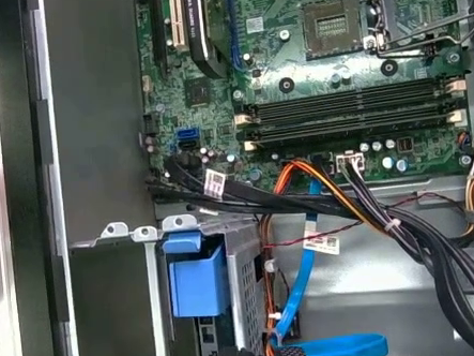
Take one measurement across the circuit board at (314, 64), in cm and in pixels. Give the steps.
Actual size: about 24.7 cm
Opposite edges: (141, 64), (465, 64)
Size in the image = 465 - 141 = 324 px
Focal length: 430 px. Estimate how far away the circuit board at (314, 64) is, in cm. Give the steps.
Distance from the camera = focal length * actual size / size in the image = 430 * 24.7 / 324 = 32.8 cm
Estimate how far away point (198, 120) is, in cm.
34.3
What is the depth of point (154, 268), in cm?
20.5
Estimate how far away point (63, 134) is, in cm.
21.6
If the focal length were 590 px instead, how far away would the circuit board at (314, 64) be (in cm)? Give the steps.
Distance from the camera = focal length * actual size / size in the image = 590 * 24.7 / 324 = 45.0 cm
